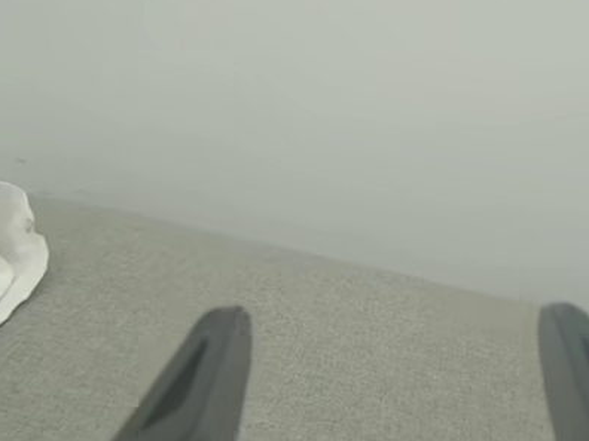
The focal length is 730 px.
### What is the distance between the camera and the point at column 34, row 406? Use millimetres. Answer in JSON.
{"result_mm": 323}

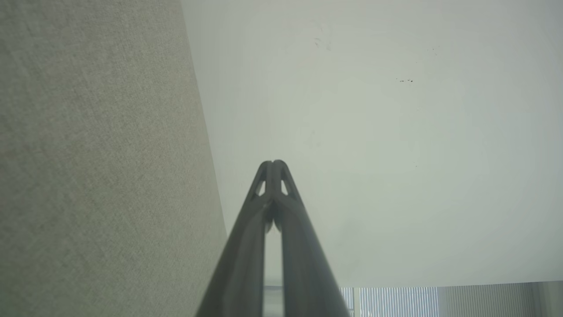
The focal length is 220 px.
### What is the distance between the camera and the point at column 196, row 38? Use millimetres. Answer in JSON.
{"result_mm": 529}

